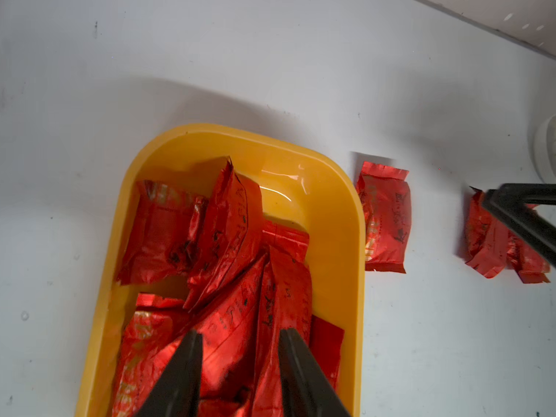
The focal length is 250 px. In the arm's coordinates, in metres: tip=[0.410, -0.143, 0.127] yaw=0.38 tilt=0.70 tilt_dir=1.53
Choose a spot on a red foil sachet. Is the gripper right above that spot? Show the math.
Red foil sachet: at (382, 187)
Where the gripper would land: (207, 297)
Gap right in the picture ≈ 0.182 m
Gap up in the picture ≈ 0.084 m
Picture right, in the arm's axes = (cos(yaw), sin(yaw)) = (cos(0.38), sin(0.38)) = (0.929, 0.371)
Picture up, in the arm's axes = (-sin(yaw), cos(yaw)) = (-0.371, 0.929)
Move = gap right × picture right + gap up × picture up = 0.182 × (0.929, 0.371) + 0.084 × (-0.371, 0.929) = (0.138, 0.146) m
Goal = tip + move = (0.410, -0.143) + (0.138, 0.146) = (0.548, 0.003) m
Distance to move = √(0.138² + 0.146²) = 0.201 m
Lined up (within 0.02 m)? 0.201 ≥ 0.02, so no
